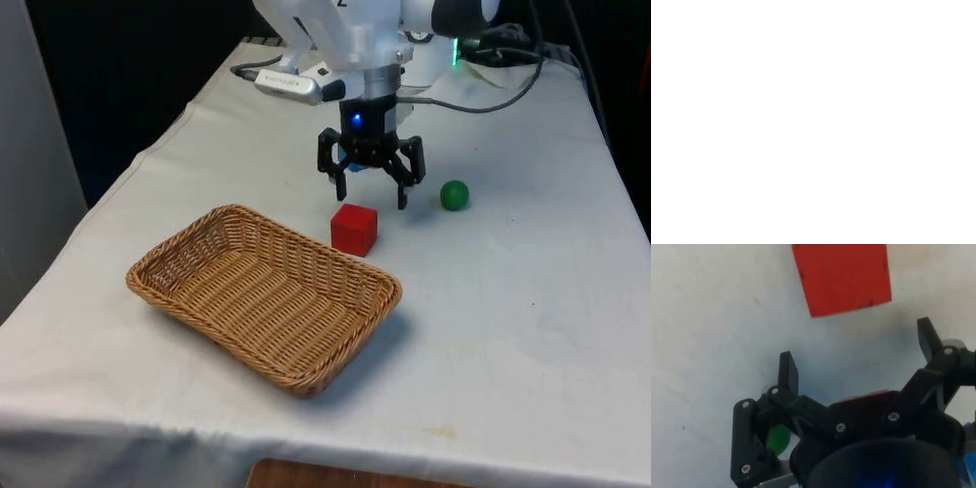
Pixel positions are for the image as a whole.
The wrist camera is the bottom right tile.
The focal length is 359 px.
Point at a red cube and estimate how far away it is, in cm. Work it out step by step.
Location: (843, 276)
Edge pixels: (800, 281), (889, 271)
Apparent size = √((889 − 800)² + (281 − 271)²) = 90 px
Real size ≈ 4.9 cm
Depth = focal length × real size / apparent size = 359 × 4.9 / 90 = 19.5 cm
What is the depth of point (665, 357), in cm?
30.8
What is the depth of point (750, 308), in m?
0.273
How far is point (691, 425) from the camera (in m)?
0.360
